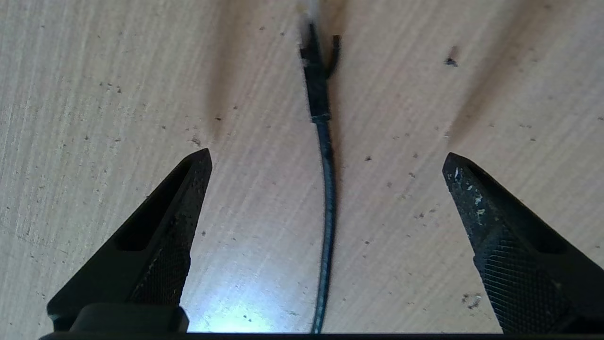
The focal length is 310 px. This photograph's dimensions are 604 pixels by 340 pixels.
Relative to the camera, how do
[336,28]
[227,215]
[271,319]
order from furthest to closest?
[271,319] > [227,215] > [336,28]

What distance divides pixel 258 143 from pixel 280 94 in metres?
0.024

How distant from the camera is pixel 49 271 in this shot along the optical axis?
0.530ft

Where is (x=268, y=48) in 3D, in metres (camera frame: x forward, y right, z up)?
(0.124, -0.014, 0.051)

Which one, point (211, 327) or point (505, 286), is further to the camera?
point (211, 327)

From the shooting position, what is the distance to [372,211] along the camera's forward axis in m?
0.152

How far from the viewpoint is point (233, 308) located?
0.174m

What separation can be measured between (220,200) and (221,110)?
1.73 inches

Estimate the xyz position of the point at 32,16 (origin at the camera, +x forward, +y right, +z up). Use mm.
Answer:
(120, -106, 62)

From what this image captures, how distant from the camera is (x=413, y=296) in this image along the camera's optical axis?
17.3cm

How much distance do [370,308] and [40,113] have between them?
19.0cm

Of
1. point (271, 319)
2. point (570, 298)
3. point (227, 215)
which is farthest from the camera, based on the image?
point (271, 319)

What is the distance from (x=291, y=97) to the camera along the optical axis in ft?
0.432

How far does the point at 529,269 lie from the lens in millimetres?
72

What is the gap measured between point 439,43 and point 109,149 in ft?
0.492

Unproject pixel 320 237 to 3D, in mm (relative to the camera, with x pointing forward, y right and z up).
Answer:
(157, 9, -33)

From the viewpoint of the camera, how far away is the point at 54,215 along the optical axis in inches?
5.90

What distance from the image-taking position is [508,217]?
8.2cm

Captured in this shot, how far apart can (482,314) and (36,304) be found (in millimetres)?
254

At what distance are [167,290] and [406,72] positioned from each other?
11.7 centimetres

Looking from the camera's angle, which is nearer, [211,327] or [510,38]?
[510,38]

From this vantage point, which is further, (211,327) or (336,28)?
(211,327)

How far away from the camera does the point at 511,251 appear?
78mm
